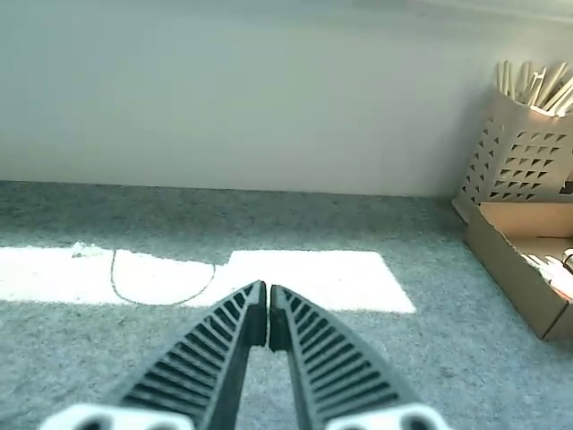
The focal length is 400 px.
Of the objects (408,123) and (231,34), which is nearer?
(231,34)

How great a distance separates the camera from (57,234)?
409 mm

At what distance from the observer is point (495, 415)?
29.8 centimetres

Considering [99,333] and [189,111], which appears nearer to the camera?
[99,333]

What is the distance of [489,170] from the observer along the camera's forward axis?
1.514 feet

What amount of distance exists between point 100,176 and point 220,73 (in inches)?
7.70

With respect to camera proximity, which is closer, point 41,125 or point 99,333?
point 99,333

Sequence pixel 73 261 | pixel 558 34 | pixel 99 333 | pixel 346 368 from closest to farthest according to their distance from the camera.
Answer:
pixel 346 368 → pixel 99 333 → pixel 73 261 → pixel 558 34

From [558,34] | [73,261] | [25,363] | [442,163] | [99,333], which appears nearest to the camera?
[25,363]

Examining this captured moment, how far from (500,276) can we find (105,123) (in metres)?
0.451

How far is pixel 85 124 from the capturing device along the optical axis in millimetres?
447

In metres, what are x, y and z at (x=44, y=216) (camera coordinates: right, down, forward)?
(-0.268, 0.001, 0.430)

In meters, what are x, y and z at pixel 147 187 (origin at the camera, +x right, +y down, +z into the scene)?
(-0.184, -0.034, 0.497)

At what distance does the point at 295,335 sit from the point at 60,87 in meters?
0.431

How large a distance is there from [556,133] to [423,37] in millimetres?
170

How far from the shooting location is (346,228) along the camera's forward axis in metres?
0.471

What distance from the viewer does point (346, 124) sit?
479 millimetres

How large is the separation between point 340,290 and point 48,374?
0.243 meters

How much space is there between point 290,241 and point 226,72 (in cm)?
19.3

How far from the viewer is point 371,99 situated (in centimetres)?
46.2

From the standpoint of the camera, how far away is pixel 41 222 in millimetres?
421

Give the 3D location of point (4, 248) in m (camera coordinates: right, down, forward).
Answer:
(-0.278, 0.031, 0.383)

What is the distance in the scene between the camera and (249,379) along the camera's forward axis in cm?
30.1
